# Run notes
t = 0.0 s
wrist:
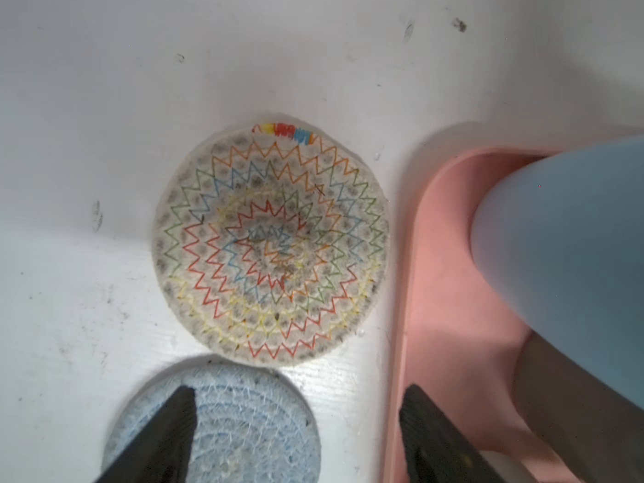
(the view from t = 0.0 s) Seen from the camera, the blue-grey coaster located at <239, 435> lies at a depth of 160 millimetres.
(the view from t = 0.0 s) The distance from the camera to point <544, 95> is 152 millimetres.
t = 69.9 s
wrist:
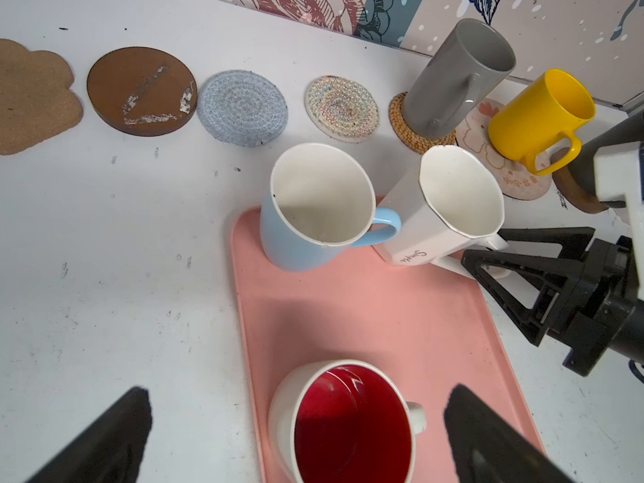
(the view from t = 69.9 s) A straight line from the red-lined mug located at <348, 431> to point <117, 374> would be 192 millimetres long.
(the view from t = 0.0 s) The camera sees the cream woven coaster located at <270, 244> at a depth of 140 millimetres.
